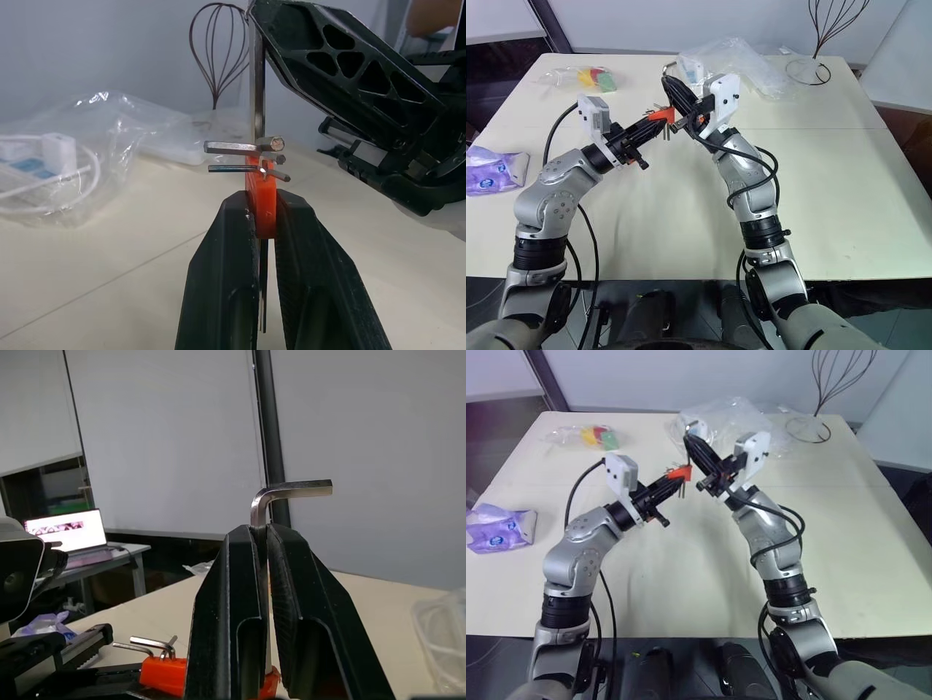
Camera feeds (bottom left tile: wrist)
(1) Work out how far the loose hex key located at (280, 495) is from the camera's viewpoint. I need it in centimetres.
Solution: 9.9 cm
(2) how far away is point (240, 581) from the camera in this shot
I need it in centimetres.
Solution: 6.6 cm
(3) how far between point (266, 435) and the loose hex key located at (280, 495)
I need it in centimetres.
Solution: 85.2 cm
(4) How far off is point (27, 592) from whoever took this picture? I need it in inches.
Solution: 4.9 in
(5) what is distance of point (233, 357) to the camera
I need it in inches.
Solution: 36.7 in
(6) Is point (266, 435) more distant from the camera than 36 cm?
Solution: yes
